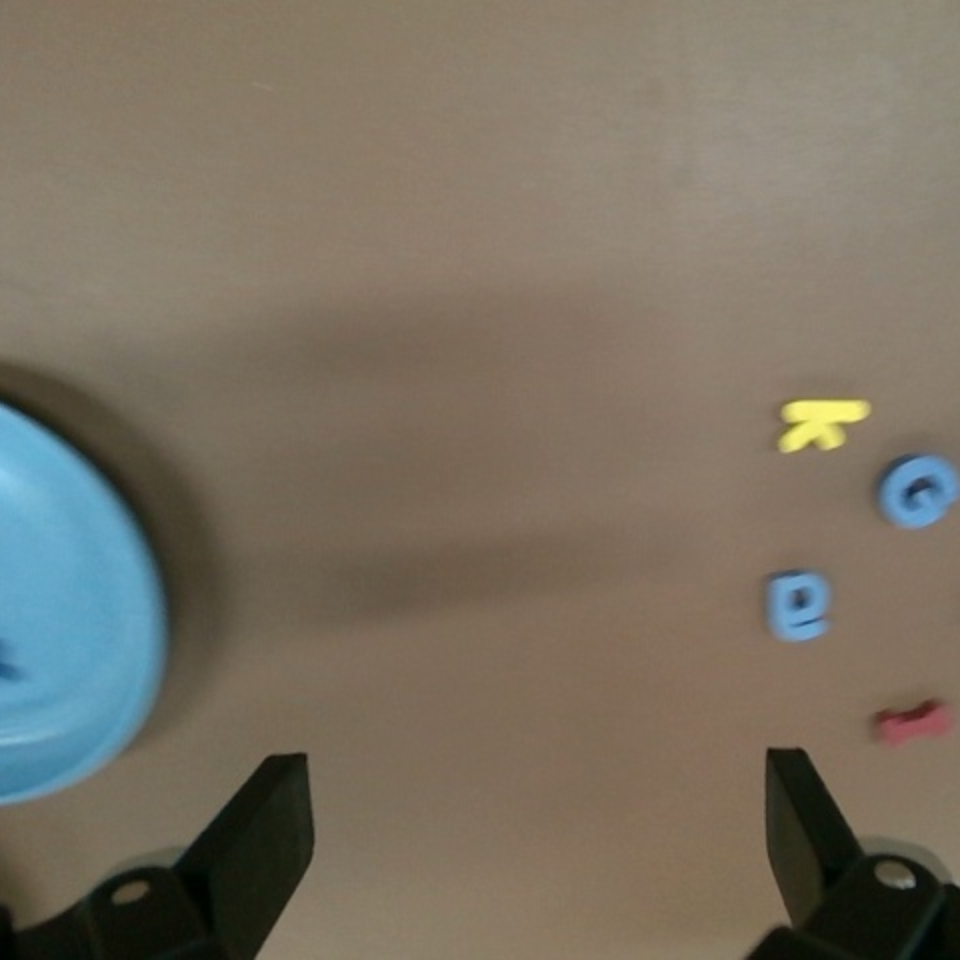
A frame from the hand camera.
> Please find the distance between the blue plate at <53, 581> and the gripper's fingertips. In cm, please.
28.6 centimeters
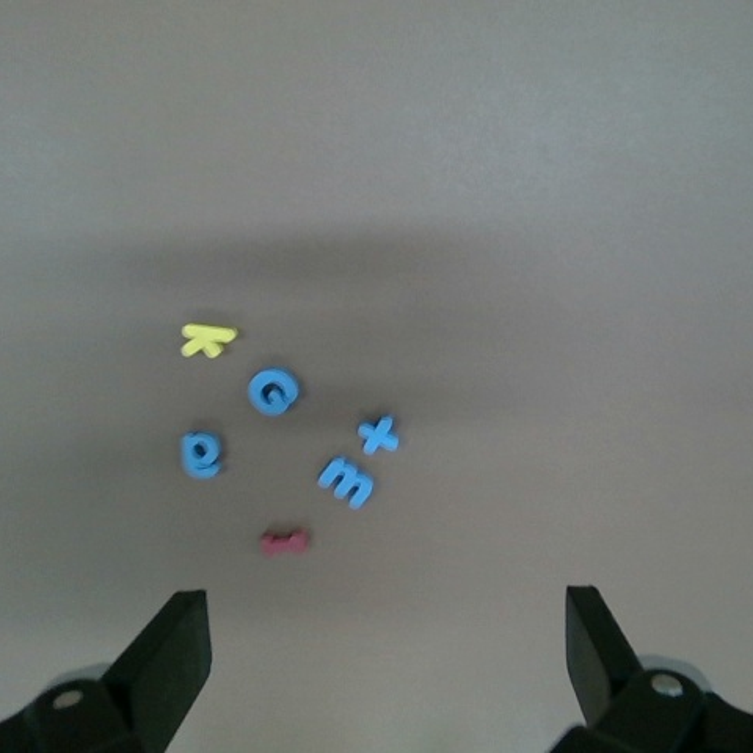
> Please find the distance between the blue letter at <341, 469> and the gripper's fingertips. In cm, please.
27.6 centimeters
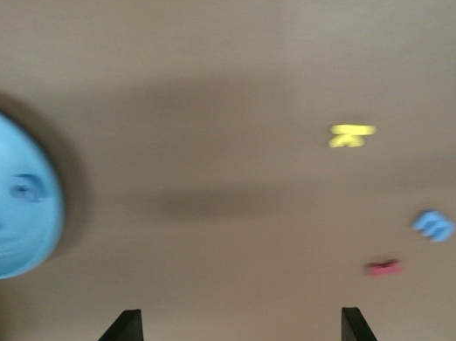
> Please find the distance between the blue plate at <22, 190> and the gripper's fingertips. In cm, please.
30.3 centimeters
